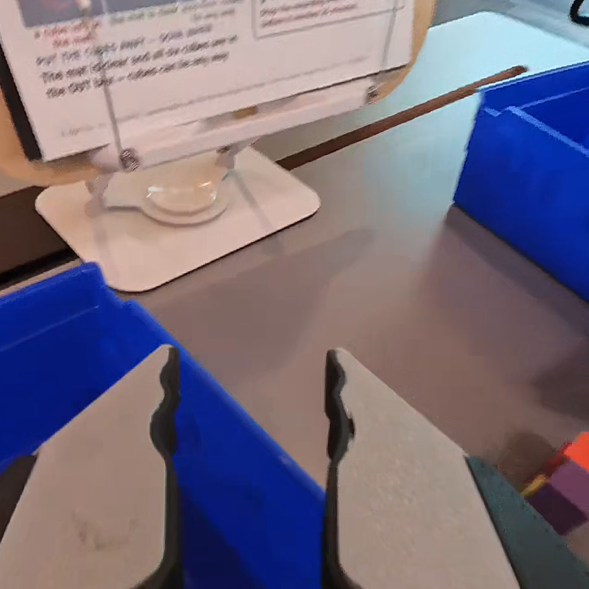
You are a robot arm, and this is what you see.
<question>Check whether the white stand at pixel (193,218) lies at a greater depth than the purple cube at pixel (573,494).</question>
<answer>yes</answer>
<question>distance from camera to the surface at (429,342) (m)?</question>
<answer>about 0.399 m</answer>
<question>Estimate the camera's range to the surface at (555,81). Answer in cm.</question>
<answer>about 54.1 cm</answer>
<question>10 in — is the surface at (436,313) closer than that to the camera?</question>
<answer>no</answer>
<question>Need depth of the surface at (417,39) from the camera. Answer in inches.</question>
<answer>about 17.2 in</answer>
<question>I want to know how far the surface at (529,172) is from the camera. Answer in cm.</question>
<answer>about 46.4 cm</answer>
